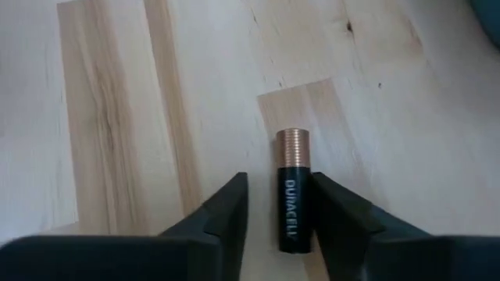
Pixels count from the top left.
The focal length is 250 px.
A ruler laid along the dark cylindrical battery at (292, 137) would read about 4.4 cm.
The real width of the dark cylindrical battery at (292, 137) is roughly 1.1 cm.
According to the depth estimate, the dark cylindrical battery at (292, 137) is 9.4 cm from the camera.
